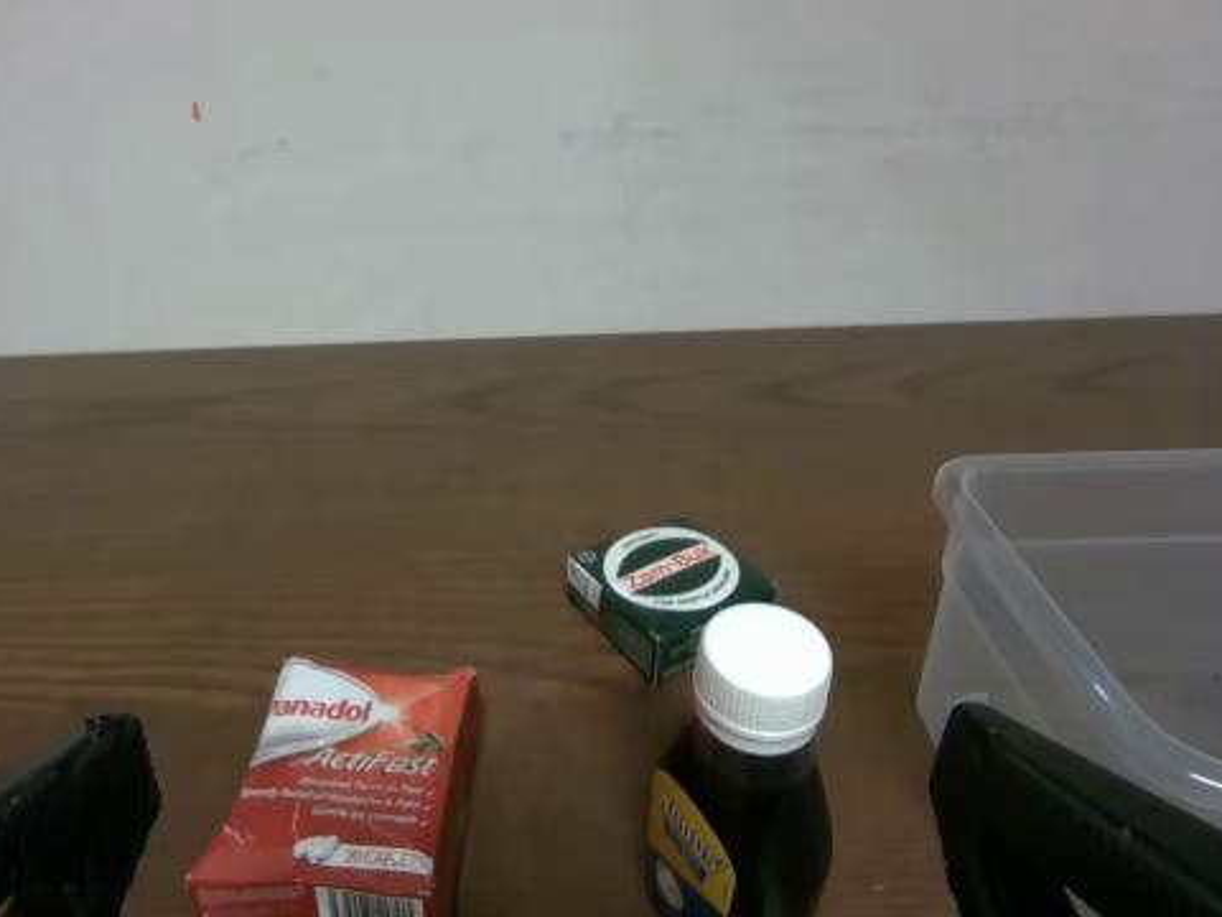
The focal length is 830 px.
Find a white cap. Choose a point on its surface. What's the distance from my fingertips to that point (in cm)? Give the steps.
Where the fingertips would meet: pixel (515, 753), depth ≈ 9.5 cm
White cap: pixel (762, 673), depth ≈ 18.1 cm
Forward = object depth - fingertip depth = 18.1 - 9.5 = 8.6 cm
Right of the fingertips ≈ 5.3 cm
Down from the fingertips ≈ 1.3 cm
Distance = √(forward² + right² + down²) = √(8.6² + 5.3² + 1.3²) = 10.2 cm
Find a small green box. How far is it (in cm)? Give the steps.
Location: (660, 576)
Edge pixels: (609, 640), (712, 537)
Size in the image = √((712 - 609)² + (640 - 537)²) = 146 px
Actual size ≈ 6.3 cm
Distance = focal length · actual size / size in the image = 830 · 6.3 / 146 = 35.8 cm
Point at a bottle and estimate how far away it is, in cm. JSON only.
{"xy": [739, 831], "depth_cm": 19.8}
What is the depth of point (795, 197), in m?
0.570
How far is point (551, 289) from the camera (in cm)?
60.9
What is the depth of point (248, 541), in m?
0.422
